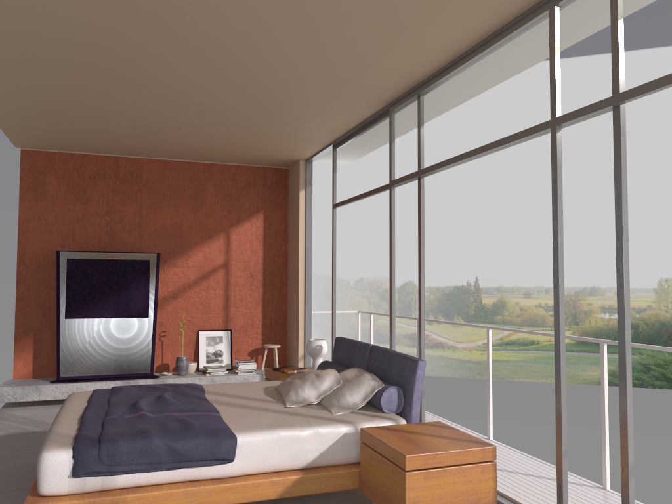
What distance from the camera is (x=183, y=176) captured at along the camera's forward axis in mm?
8001

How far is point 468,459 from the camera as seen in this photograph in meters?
3.17

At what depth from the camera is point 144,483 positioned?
10.8ft

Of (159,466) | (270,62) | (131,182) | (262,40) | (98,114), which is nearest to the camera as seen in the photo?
(159,466)

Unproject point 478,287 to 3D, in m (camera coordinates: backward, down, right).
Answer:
(-23.61, 1.45, 5.76)

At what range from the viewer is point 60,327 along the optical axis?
6.99m

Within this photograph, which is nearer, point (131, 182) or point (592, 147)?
point (131, 182)

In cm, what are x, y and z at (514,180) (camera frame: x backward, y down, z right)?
(-2334, -286, 715)

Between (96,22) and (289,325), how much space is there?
5258 millimetres

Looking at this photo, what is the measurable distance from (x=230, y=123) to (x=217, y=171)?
208 centimetres

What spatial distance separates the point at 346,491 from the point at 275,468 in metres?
0.80

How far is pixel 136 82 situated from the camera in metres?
4.92

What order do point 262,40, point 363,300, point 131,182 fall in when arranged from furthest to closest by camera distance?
point 363,300 → point 131,182 → point 262,40

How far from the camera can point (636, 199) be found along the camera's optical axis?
21818 mm

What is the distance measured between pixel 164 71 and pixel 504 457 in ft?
13.6

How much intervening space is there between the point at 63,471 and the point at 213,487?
2.66 ft

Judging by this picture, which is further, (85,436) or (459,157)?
(459,157)

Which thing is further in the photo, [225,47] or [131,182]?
[131,182]

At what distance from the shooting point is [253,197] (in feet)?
27.3

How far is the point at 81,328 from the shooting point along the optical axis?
706 centimetres

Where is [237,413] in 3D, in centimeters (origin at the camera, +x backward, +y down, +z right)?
(-399, 111, -67)

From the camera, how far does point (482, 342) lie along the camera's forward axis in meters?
23.4

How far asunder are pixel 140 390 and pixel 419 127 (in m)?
3.19
